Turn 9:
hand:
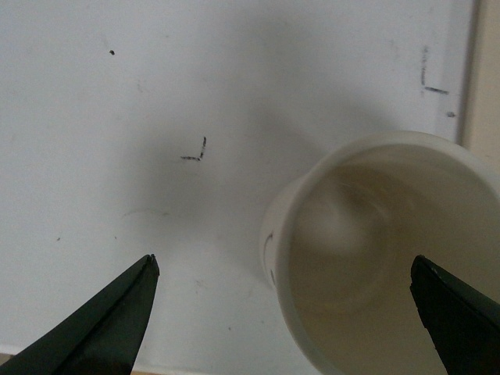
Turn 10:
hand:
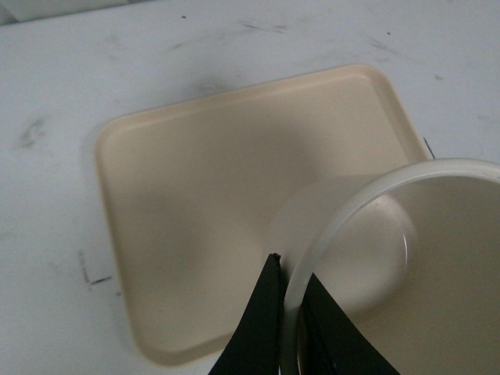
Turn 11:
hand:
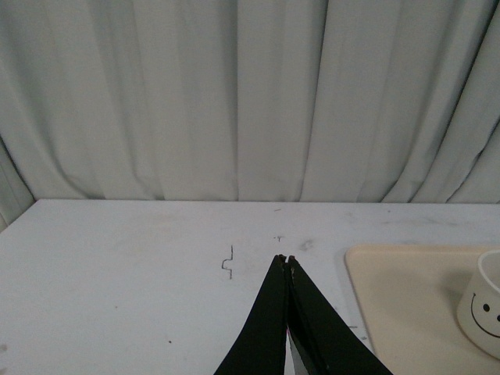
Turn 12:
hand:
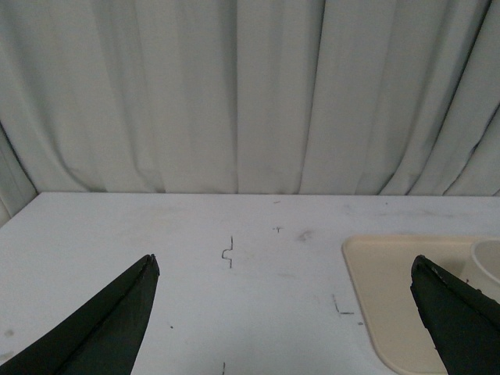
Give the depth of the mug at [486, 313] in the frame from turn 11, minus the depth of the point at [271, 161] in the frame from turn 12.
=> -23.4 cm
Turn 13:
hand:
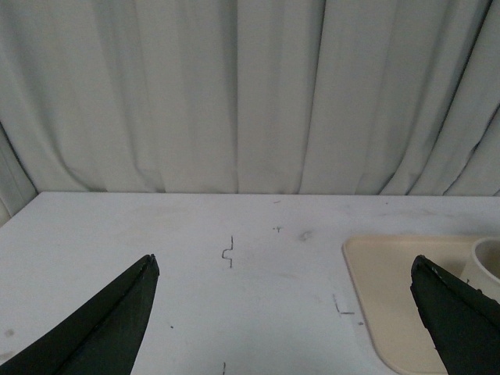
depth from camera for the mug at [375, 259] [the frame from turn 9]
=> 18.4 cm
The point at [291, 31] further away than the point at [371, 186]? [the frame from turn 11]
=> No
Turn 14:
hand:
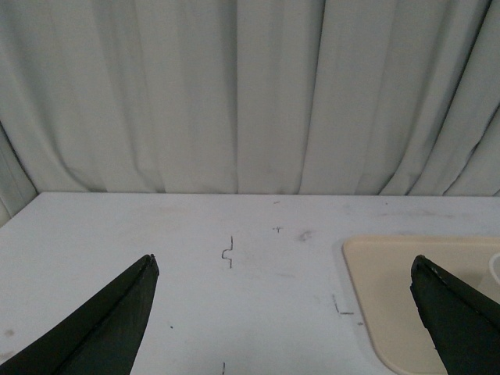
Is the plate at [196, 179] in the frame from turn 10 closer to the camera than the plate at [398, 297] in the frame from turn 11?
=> Yes
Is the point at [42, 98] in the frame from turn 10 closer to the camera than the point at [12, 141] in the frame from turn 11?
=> Yes
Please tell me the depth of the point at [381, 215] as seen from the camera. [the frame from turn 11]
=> 57.4 cm
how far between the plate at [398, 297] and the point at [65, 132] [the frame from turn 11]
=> 56.8 cm
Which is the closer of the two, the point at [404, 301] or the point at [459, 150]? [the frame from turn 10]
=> The point at [404, 301]
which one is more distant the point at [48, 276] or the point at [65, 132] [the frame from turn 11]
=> The point at [65, 132]
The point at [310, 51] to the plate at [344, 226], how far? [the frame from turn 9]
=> 11.4 cm
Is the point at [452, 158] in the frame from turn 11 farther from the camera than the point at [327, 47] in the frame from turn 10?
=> Yes
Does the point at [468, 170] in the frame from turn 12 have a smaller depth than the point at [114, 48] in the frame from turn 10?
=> No
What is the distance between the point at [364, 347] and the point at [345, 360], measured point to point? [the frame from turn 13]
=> 3.0 cm
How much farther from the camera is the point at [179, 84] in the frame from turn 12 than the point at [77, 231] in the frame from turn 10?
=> 21.9 cm
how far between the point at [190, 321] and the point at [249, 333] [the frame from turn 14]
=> 7.1 cm
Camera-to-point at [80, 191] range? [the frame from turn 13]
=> 62.6 cm
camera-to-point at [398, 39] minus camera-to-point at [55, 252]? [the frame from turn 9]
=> 3.5 cm
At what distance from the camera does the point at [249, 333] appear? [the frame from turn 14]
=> 35.8 cm
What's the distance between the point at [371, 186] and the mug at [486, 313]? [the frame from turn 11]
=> 29.1 cm
